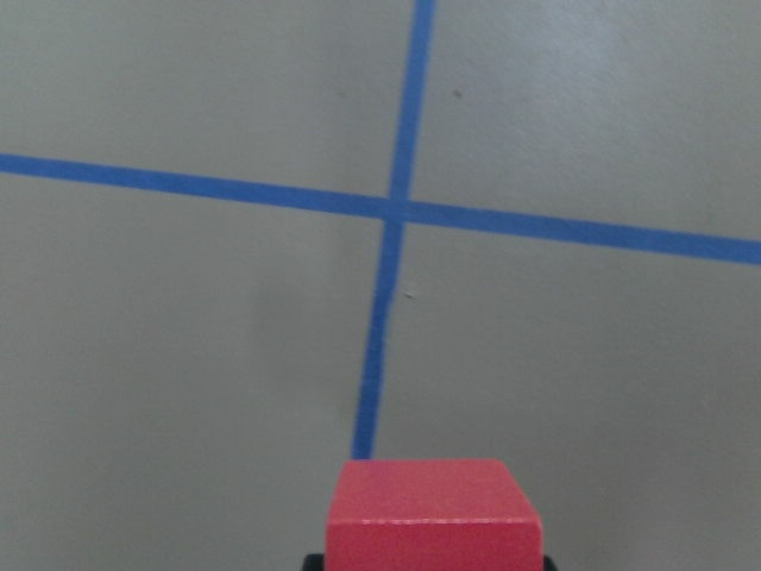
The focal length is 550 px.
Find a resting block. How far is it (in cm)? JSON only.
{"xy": [402, 514], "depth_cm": 13.0}
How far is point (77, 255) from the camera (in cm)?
27.7
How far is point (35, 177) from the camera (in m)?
0.28
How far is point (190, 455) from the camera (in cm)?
25.9
